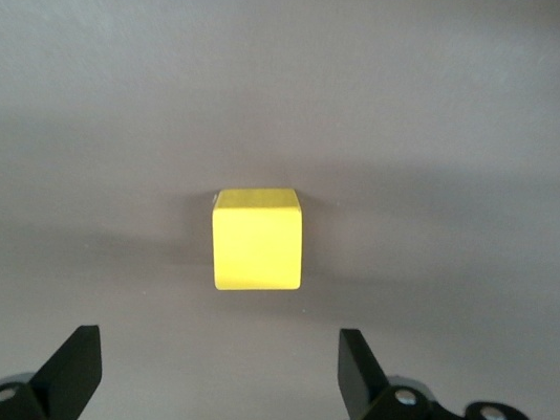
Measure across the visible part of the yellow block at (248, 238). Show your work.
Real span: about 5.0 cm
Opposite edges: (212, 238), (302, 238)
Span in the image = 302 - 212 = 90 px
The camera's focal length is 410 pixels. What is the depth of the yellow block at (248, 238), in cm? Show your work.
Depth = focal length * real span / span in the image = 410 * 5.0 / 90 = 22.8 cm
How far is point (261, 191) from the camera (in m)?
0.27
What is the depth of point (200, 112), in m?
0.26
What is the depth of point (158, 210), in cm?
27.6
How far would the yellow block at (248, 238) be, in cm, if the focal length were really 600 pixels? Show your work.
Depth = focal length * real span / span in the image = 600 * 5.0 / 90 = 33.3 cm
